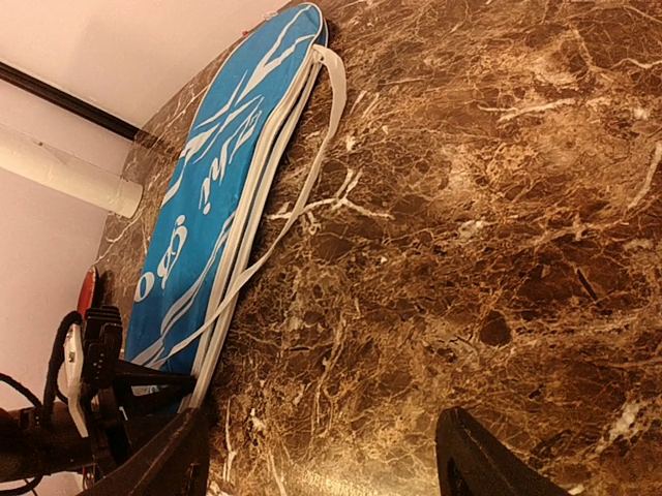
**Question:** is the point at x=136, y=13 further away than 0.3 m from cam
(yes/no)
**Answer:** yes

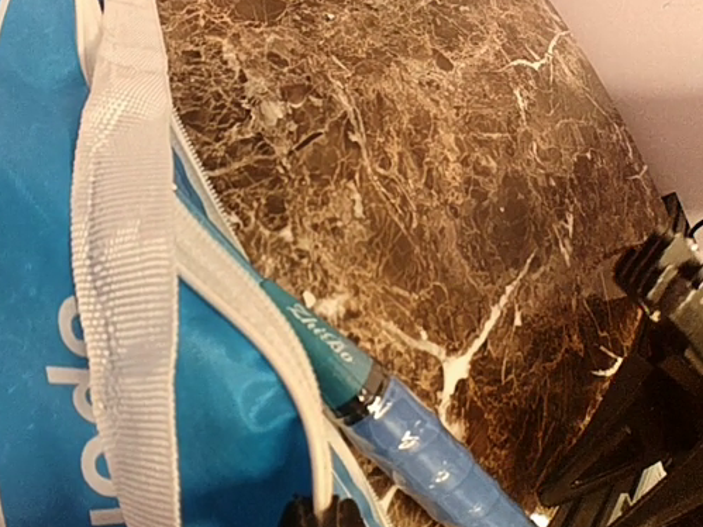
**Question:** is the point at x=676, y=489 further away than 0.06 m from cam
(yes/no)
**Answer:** yes

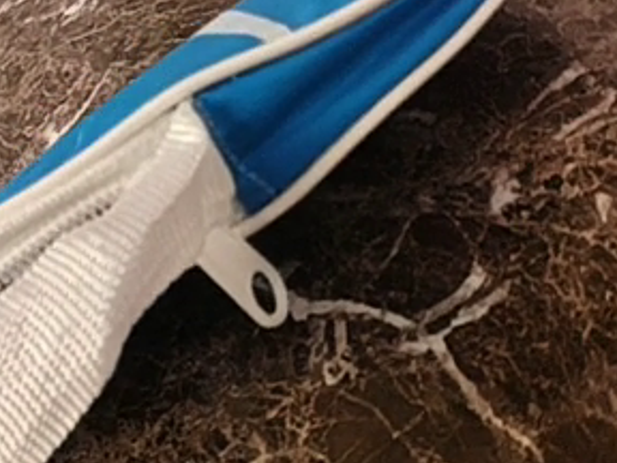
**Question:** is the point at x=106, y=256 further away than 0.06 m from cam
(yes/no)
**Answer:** yes

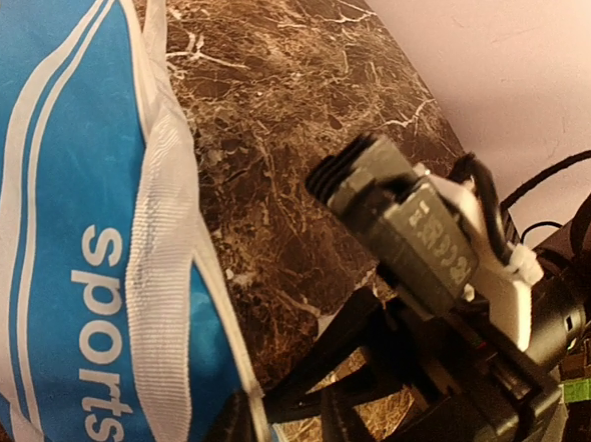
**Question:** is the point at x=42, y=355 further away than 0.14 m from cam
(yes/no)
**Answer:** no

